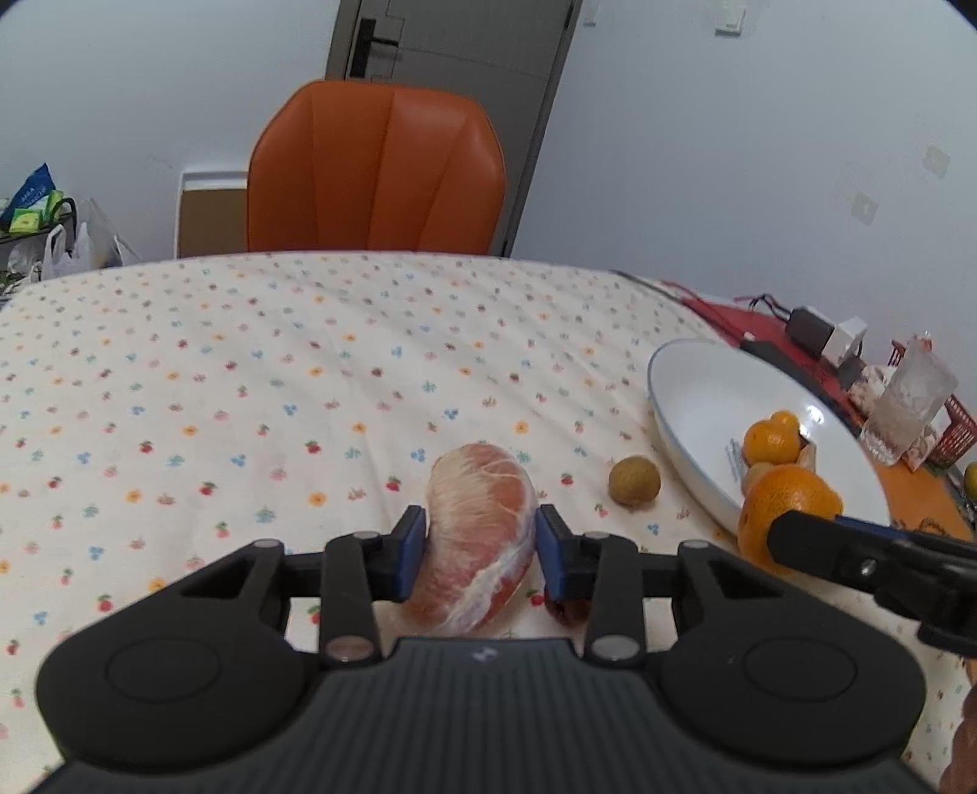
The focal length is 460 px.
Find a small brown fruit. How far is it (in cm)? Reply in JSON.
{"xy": [635, 489], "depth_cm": 21.6}
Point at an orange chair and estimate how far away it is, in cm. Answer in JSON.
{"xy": [376, 168], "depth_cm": 78.3}
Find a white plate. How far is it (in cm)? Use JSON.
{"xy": [690, 391], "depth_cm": 29.9}
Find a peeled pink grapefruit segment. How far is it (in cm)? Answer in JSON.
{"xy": [480, 538], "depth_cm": 13.3}
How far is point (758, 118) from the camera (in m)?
0.76
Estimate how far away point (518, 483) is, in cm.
14.8
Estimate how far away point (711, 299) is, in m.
0.56
